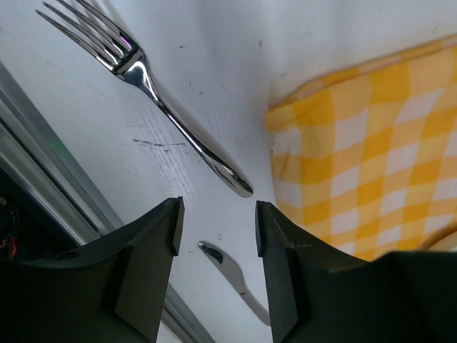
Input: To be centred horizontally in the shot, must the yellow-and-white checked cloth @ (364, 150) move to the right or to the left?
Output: left
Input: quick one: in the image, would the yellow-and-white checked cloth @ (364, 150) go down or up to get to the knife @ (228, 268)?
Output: down
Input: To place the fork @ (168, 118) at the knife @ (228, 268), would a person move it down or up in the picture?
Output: down
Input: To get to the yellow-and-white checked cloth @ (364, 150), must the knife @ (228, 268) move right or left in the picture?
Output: right
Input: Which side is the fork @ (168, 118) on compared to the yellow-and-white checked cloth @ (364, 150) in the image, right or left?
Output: left
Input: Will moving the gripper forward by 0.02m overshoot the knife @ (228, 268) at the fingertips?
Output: nope
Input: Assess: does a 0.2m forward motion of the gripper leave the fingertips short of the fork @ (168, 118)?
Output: nope
